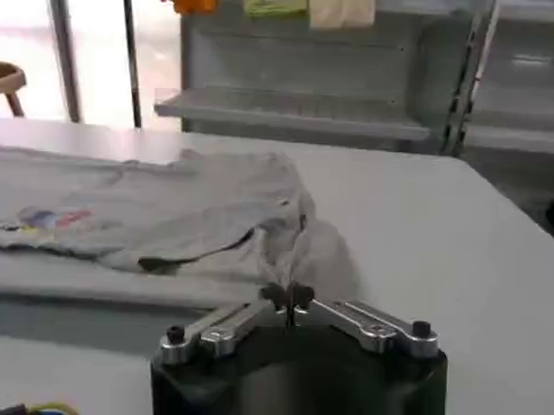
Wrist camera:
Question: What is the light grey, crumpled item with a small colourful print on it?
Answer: It is a garment made of light grey fabric, apparently a shirt.

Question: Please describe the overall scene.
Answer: A robotic gripper with metal linkages is positioned at a pale table, on which a light grey garment is spread out. Behind the table stand grey metal shelves, with several coloured cloths visible near the top of the view. Bright light enters from the left side of the background.

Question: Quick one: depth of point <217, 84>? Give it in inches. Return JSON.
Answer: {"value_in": 61.4}

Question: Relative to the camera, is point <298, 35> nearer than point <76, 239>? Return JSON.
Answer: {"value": false}

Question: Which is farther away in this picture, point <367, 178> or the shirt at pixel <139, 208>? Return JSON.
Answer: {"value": "point <367, 178>"}

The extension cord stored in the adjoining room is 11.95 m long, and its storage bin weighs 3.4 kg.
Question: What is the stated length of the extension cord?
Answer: 11.95 m

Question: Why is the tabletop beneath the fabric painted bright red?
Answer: The tabletop is not bright red; it is white or pale grey.

